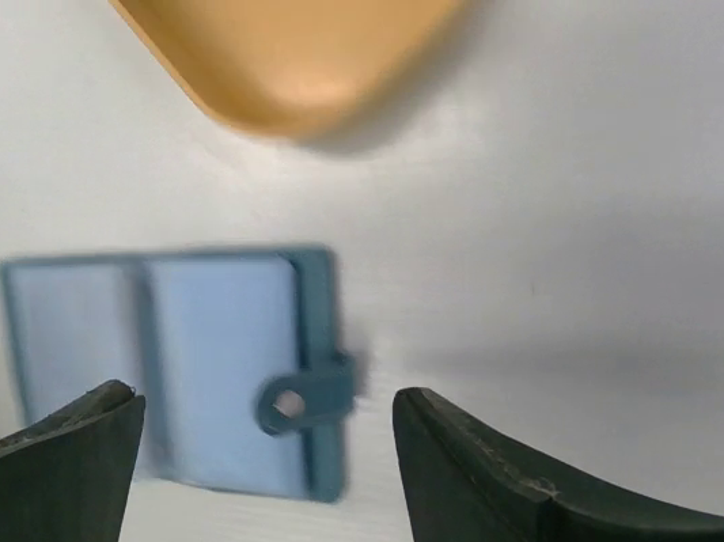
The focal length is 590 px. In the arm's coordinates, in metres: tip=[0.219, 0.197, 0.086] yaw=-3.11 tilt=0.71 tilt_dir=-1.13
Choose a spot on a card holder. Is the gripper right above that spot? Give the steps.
Card holder: pixel (201, 325)
Going straight down, the gripper lands at: (337, 326)
Offset right in the image ≈ -0.054 m
Offset up in the image ≈ -0.002 m
Image right, in the arm's axes = (cos(yaw), sin(yaw)) = (cos(-3.11), sin(-3.11)) = (-1.000, -0.032)
Image up, in the arm's axes = (-sin(yaw), cos(yaw)) = (0.032, -1.000)
Move = offset right × image right + offset up × image up = -0.054 × (-1.000, -0.032) + (-0.002) × (0.032, -1.000) = (0.054, 0.004) m
Target = tip + move = (0.219, 0.197) + (0.054, 0.004) = (0.273, 0.201) m
Length of the move = √(0.054² + 0.004²) = 0.054 m
Lined up (within 0.02 m)? 0.054 ≥ 0.02, so no
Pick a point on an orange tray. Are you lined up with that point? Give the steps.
Orange tray: pixel (277, 64)
Going straight down, the gripper lands at: (337, 326)
Offset right in the image ≈ -0.026 m
Offset up in the image ≈ 0.096 m
Image right, in the arm's axes = (cos(yaw), sin(yaw)) = (cos(-3.11), sin(-3.11)) = (-1.000, -0.032)
Image up, in the arm's axes = (-sin(yaw), cos(yaw)) = (0.032, -1.000)
Move = offset right × image right + offset up × image up = -0.026 × (-1.000, -0.032) + 0.096 × (0.032, -1.000) = (0.029, -0.095) m
Target = tip + move = (0.219, 0.197) + (0.029, -0.095) = (0.248, 0.102) m
Length of the move = √(0.029² + (-0.095)²) = 0.099 m
Lined up (within 0.02 m)? 0.099 ≥ 0.02, so no
